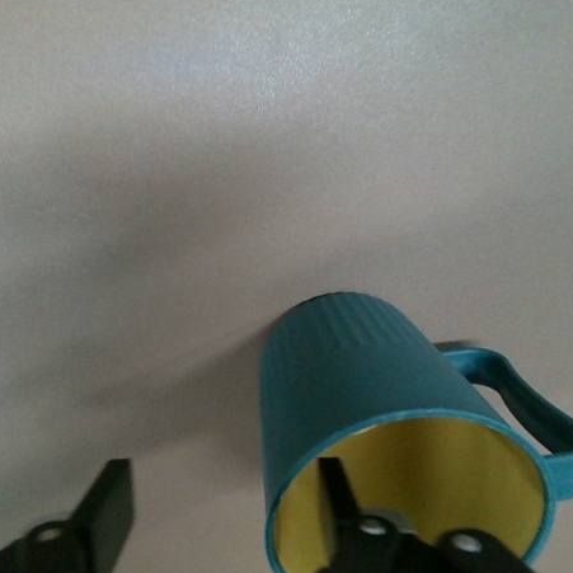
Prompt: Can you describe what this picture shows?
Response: A teal mug with a yellow interior is on a plain pale surface, with the black fingers of a gripper reaching in from the bottom edge.

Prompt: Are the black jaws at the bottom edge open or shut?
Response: Open

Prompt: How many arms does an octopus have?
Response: Eight arms

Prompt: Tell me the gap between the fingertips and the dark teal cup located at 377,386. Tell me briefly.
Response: Close to 2.4 inches.

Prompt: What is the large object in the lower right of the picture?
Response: It is a teal mug with a yellow inside.

